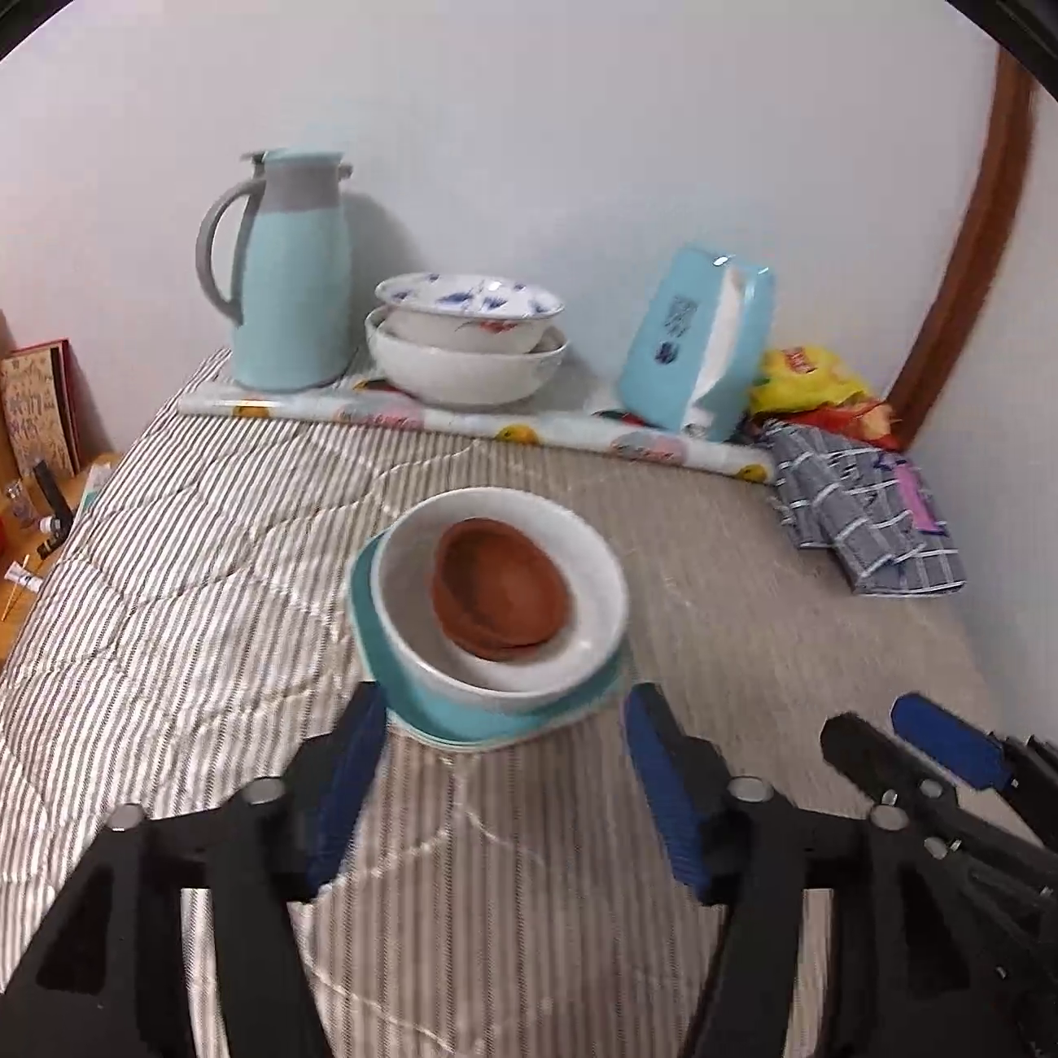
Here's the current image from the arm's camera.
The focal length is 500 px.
Turning the camera which way, right or left, would fail to move the light blue thermos jug toward the centre of the frame?
right
To get the light blue thermos jug out of the picture by the shortest sideways route, do I slide it left or right?
left
